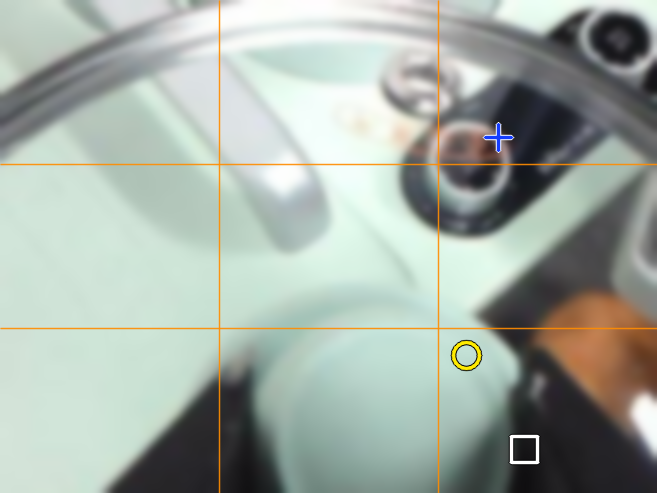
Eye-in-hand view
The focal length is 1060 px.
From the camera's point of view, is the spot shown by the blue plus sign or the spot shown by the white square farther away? spot shown by the blue plus sign
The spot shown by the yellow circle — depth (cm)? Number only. 11.4
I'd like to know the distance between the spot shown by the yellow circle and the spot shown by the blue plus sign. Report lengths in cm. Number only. 30.8
